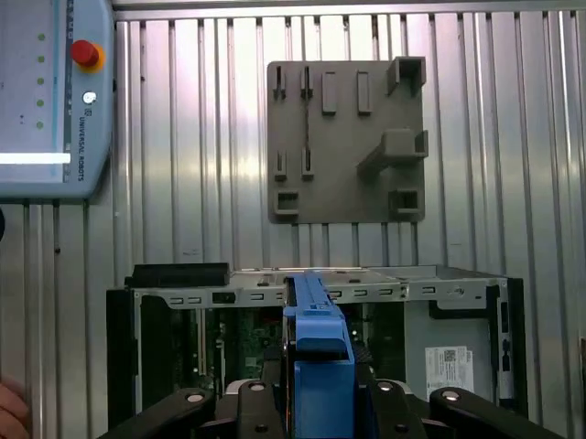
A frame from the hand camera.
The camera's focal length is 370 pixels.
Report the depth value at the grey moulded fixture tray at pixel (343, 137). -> 0.482 m
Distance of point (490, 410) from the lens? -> 0.102 m
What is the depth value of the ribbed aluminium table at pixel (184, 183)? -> 0.488 m
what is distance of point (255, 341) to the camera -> 0.462 m
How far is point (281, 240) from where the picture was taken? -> 0.487 m
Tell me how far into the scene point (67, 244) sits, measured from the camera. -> 0.483 m
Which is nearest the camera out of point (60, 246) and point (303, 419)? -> Point (303, 419)
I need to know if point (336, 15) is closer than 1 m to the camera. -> Yes
